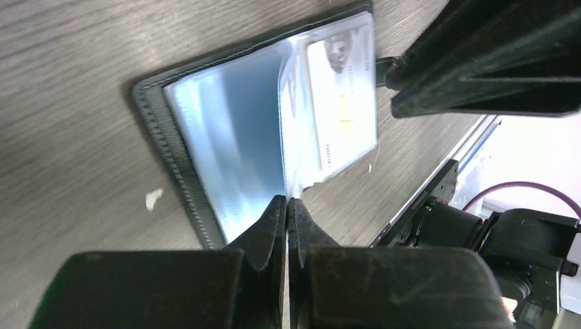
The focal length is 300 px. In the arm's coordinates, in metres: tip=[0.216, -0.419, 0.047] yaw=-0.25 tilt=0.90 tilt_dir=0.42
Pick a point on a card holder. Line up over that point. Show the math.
Card holder: pixel (240, 111)
Spot straight below the gripper: (253, 186)
Gap right in the picture ≈ -0.005 m
Gap up in the picture ≈ 0.043 m
Picture right, in the arm's axes = (cos(yaw), sin(yaw)) = (cos(-0.25), sin(-0.25)) = (0.969, -0.247)
Picture up, in the arm's axes = (-sin(yaw), cos(yaw)) = (0.247, 0.969)
Move = gap right * picture right + gap up * picture up = -0.005 * (0.969, -0.247) + 0.043 * (0.247, 0.969) = (0.006, 0.043) m
Goal = tip + move = (0.216, -0.419) + (0.006, 0.043) = (0.222, -0.376) m
Length of the move = sqrt(0.006^2 + 0.043^2) = 0.043 m
Lined up already (within 0.02 m)? 0.043 >= 0.02, so no
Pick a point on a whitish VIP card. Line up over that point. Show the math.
Whitish VIP card: pixel (340, 56)
Spot straight below the gripper: (253, 186)
Gap right in the picture ≈ 0.063 m
Gap up in the picture ≈ 0.069 m
Picture right, in the arm's axes = (cos(yaw), sin(yaw)) = (cos(-0.25), sin(-0.25)) = (0.969, -0.247)
Picture up, in the arm's axes = (-sin(yaw), cos(yaw)) = (0.247, 0.969)
Move = gap right * picture right + gap up * picture up = 0.063 * (0.969, -0.247) + 0.069 * (0.247, 0.969) = (0.078, 0.051) m
Goal = tip + move = (0.216, -0.419) + (0.078, 0.051) = (0.294, -0.368) m
Length of the move = sqrt(0.078^2 + 0.051^2) = 0.093 m
Lined up already (within 0.02 m)? 0.093 >= 0.02, so no
